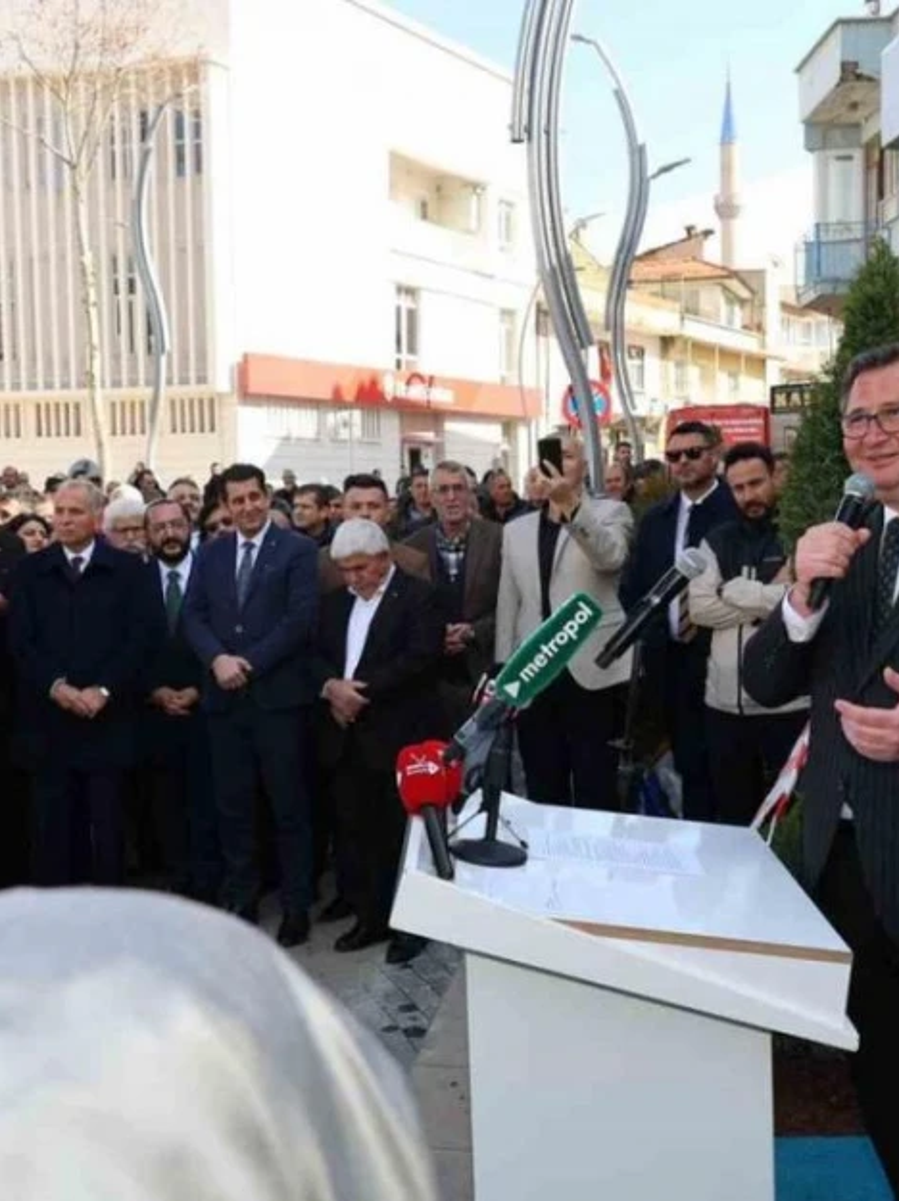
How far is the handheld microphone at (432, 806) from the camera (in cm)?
276.0
